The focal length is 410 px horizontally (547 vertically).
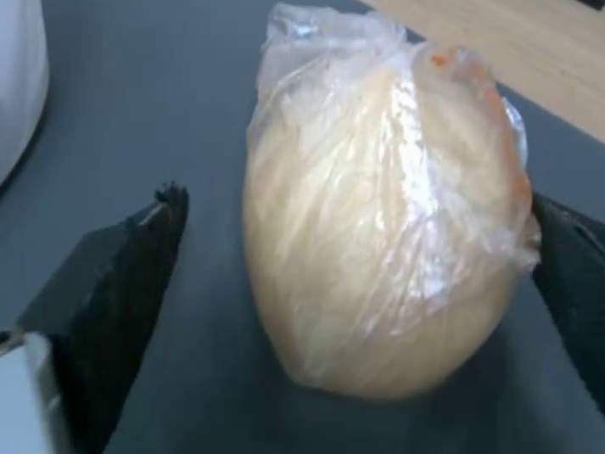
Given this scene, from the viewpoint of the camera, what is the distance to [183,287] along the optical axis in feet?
0.428

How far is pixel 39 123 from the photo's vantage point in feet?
0.542

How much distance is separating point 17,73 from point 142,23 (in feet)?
0.247

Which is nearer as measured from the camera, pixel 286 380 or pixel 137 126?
pixel 286 380

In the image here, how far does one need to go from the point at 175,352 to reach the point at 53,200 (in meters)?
0.066

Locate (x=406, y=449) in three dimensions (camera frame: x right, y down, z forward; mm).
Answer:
(27, 44, 108)

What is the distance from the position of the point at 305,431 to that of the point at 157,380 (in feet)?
0.137

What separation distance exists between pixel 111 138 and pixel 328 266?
11.2cm

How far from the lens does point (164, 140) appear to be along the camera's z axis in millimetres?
164

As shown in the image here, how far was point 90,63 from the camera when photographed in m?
0.189

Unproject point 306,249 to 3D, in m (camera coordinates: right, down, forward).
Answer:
(0.001, 0.004, 0.095)

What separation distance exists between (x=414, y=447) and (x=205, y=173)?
0.100 meters

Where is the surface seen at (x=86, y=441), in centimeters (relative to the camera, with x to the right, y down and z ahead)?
(-4.1, 3.0, 8.1)

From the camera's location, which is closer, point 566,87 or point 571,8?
point 566,87

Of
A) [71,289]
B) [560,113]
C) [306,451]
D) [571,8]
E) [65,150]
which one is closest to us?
[71,289]

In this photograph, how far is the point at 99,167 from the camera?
0.155 metres

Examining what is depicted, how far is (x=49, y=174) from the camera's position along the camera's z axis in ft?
0.497

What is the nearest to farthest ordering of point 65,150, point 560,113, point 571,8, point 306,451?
point 306,451, point 65,150, point 560,113, point 571,8

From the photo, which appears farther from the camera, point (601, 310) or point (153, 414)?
point (153, 414)

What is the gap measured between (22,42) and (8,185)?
1.49 inches

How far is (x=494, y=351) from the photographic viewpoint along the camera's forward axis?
0.404ft

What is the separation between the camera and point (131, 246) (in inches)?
3.79

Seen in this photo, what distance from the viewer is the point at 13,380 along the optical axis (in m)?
0.067
